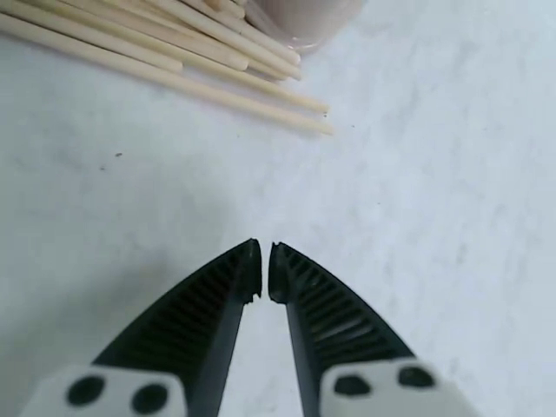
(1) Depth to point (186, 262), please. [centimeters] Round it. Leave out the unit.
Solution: 15
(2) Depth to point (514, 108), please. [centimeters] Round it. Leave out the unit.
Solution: 23
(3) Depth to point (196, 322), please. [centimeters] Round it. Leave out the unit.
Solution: 10
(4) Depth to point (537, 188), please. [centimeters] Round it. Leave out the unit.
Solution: 22
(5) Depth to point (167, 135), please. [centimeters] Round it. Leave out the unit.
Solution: 15
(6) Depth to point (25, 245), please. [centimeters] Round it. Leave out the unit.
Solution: 13
